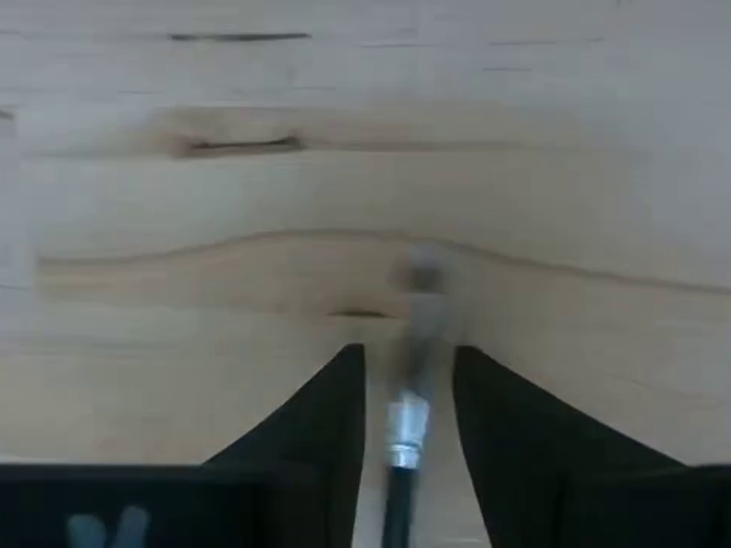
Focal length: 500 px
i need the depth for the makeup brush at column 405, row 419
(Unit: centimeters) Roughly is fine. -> Approximately 11 cm
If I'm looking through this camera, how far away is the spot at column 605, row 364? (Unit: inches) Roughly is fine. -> Approximately 4 in
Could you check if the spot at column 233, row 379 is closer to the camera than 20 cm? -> Yes
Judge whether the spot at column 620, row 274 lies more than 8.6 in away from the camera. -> No
